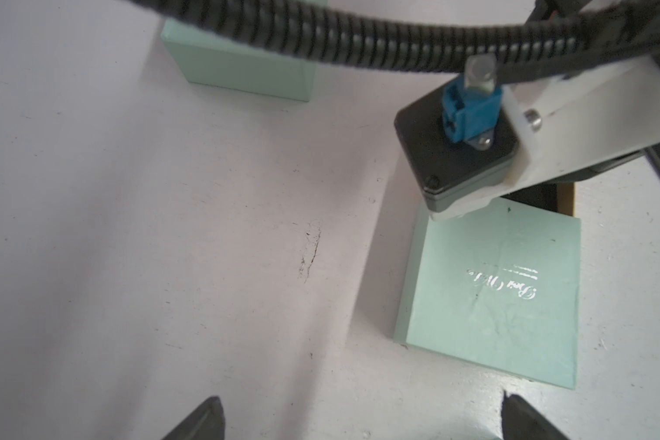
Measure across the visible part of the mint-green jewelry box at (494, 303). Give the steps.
Real size ≈ 8.4 cm
Endpoints: (483, 365), (514, 202)
Size in the image = √((514 − 483)² + (365 − 202)²) = 166 px
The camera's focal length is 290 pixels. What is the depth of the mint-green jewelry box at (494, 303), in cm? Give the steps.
Distance = focal length × real size ÷ size in the image = 290 × 8.4 ÷ 166 = 14.7 cm
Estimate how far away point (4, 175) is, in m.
0.191
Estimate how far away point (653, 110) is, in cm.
8.8
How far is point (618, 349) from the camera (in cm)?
19.1
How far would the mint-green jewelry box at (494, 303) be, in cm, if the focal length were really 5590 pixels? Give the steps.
Distance = focal length × real size ÷ size in the image = 5590 × 8.4 ÷ 166 = 282.9 cm
